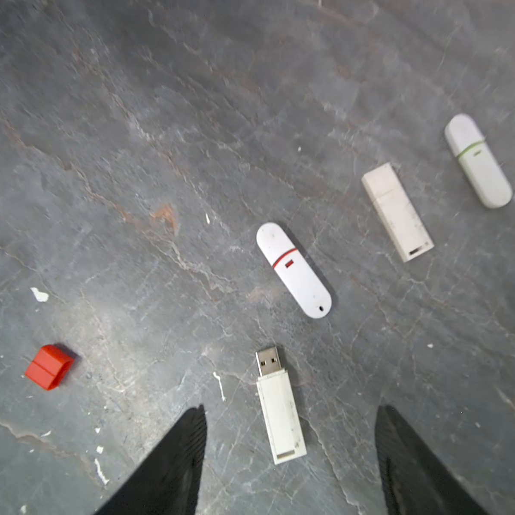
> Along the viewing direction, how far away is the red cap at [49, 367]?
15.5 centimetres
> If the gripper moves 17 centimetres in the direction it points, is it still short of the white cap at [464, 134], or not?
no
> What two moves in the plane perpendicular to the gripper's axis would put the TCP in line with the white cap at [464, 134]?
right by 10.8 centimetres / up by 7.1 centimetres
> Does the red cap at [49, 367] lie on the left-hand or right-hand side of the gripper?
left
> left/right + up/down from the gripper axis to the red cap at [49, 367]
left by 13.2 centimetres / down by 3.2 centimetres
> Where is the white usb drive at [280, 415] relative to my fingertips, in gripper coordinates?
left by 0.6 centimetres / down by 5.2 centimetres / forward by 3.9 centimetres
